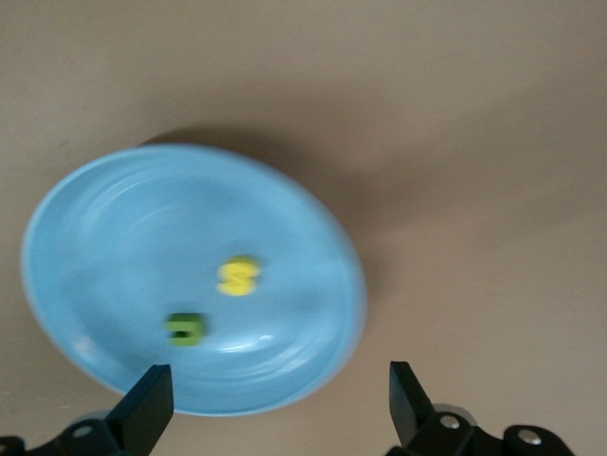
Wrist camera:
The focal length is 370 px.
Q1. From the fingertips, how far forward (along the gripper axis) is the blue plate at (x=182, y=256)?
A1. about 69 mm

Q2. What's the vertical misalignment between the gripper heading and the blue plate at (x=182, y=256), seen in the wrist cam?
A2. up 41 mm

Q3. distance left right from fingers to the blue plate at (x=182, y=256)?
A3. left 67 mm

